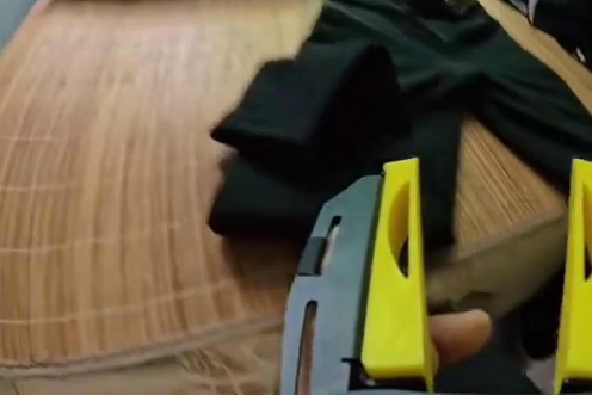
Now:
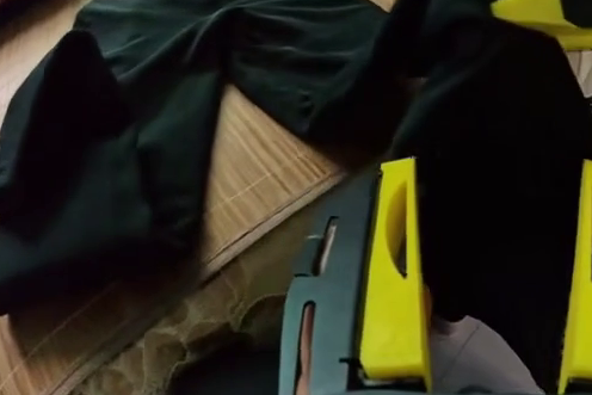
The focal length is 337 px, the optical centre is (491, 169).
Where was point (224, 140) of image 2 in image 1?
[465, 168]
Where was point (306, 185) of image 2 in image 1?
[524, 219]
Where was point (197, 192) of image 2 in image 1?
[449, 200]
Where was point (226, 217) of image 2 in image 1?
[468, 224]
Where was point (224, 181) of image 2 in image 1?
[466, 199]
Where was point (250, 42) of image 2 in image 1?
[483, 96]
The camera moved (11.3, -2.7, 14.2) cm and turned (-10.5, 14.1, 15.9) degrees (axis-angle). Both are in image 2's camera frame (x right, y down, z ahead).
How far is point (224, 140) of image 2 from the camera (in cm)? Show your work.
Match in image 1: (465, 168)
Lens distortion: too large to triangulate
Estimated depth ~ 27.0 cm
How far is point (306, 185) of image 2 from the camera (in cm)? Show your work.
Match in image 1: (524, 219)
Lens distortion: too large to triangulate
Estimated depth ~ 28.3 cm
